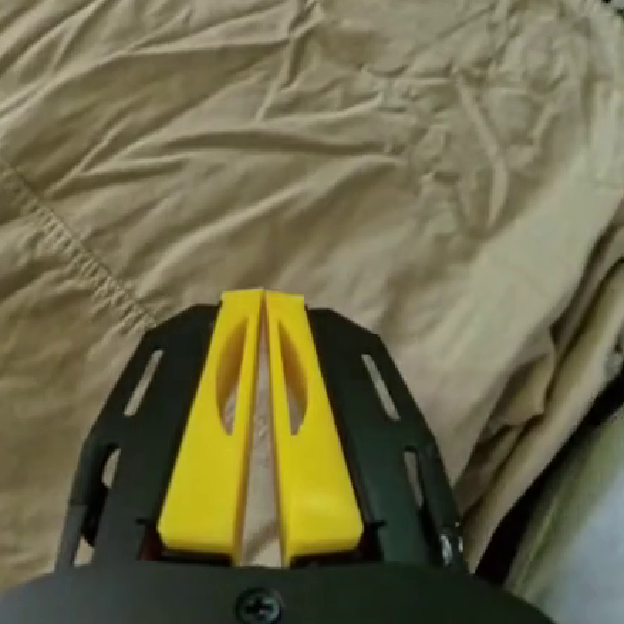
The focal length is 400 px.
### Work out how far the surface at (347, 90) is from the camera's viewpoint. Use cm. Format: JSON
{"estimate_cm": 25.4}

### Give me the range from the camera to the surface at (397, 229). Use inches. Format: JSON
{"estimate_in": 9.7}

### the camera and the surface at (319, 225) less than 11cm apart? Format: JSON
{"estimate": false}

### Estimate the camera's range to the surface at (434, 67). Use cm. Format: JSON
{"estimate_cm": 27.7}

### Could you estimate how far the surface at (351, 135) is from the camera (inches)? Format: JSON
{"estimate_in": 9.8}

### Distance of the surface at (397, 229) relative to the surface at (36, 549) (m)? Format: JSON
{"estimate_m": 0.287}

